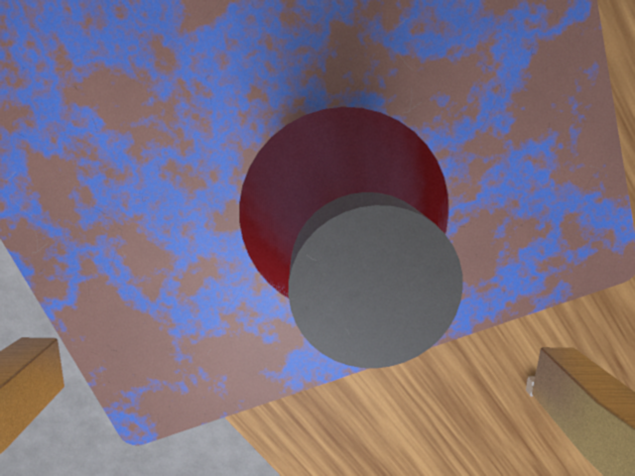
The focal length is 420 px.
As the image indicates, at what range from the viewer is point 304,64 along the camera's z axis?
0.785 ft

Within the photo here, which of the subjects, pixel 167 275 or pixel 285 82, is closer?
pixel 285 82

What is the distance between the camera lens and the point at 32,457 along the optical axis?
124.3cm

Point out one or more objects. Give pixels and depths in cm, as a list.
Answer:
- bottle [355, 245]: 6.9 cm

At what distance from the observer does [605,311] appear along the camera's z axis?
0.951ft

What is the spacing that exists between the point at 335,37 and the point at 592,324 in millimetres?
258

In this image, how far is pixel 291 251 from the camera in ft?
0.31

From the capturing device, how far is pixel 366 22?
234 mm

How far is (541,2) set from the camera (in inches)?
9.22

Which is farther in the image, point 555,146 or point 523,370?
point 523,370

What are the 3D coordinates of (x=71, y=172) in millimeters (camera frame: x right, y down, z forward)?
(-148, -40, 251)

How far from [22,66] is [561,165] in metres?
0.32

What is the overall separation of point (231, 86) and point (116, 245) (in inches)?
4.83

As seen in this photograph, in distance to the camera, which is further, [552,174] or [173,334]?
[173,334]

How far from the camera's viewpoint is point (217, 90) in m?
0.24

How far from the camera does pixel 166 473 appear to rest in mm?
1273

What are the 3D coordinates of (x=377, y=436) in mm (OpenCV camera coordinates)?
(45, 149, 312)

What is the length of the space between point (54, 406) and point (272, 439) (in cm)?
119.1
